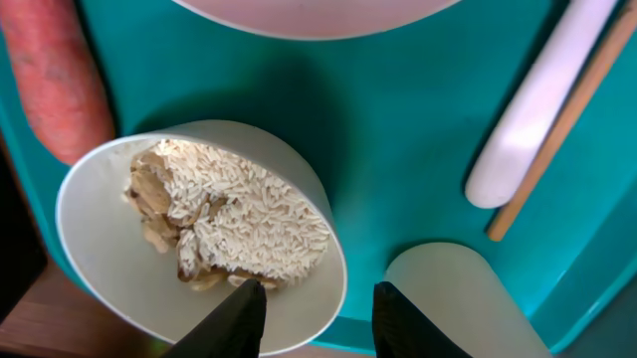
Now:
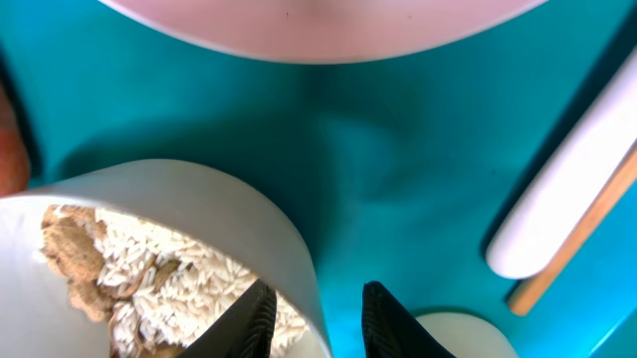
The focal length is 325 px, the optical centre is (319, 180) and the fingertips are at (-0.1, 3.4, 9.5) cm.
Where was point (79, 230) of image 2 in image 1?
[153, 175]
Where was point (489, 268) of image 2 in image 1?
[468, 202]
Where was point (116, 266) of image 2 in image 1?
[181, 202]
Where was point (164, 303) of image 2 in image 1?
[217, 230]
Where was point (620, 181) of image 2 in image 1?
[564, 121]
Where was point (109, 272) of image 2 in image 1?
[176, 208]
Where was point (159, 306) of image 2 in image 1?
[213, 232]
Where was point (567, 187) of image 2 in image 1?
[522, 129]
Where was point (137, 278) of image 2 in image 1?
[197, 211]
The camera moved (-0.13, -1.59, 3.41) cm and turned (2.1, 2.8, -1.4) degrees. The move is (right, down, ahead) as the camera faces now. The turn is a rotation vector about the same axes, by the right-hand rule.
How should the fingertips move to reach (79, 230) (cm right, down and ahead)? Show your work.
Match in image 1: (153, 175)
Lens distortion: small
With the camera's turn undone = (153, 175) rotated by (-2.1, -2.8, 1.4) degrees = (132, 183)
Shift in x = 132 - 79 = 53 px
Pixels from centre = 132 - 319 = -187 px
Depth = (focal length * move right - pixels from centre * move ahead) / shift = (325 * (-0.13) - (-187) * 3.41) / 53 = (-42.25 - (-637.67)) / 53 = 595.42 / 53 = 11.2 cm
Right of the camera = (x - centre x) * depth / focal length = (79 - 319) * 11.2 / 325 = -8.3 cm
Down from the camera = (y - centre y) * depth / focal length = (230 - 180) * 11.2 / 325 = 1.7 cm
From the fingertips = (right, down, depth) - fingertips = (-8.3, 1.7, 11.2) - (-0.1, 3.4, 9.5) = (-8.2, -1.7, 1.7) cm
Would the fingertips close on that exact spot? no
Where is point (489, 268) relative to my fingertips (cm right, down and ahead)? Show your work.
Match in image 1: (468, 202)
Lens distortion: small
With the camera's turn undone = (468, 202) rotated by (-2.1, -2.8, 1.4) degrees = (449, 217)
Shift in y = 217 - 268 = -51 px
Pixels from centre = 217 - 180 = 37 px
Depth = (focal length * move down - pixels from centre * move ahead) / shift = (325 * (-1.59) - 37 * 3.41) / (-51) = (-516.75 - 126.17) / (-51) = -642.92 / (-51) = 12.6 cm
Right of the camera = (x - centre x) * depth / focal length = (489 - 319) * 12.6 / 325 = 6.6 cm
Down from the camera = (y - centre y) * depth / focal length = (268 - 180) * 12.6 / 325 = 3.4 cm
From the fingertips = (right, down, depth) - fingertips = (6.6, 3.4, 12.6) - (-0.1, 3.4, 9.5) = (6.7, 0.0, 3.1) cm
Would the fingertips close on that exact spot? no
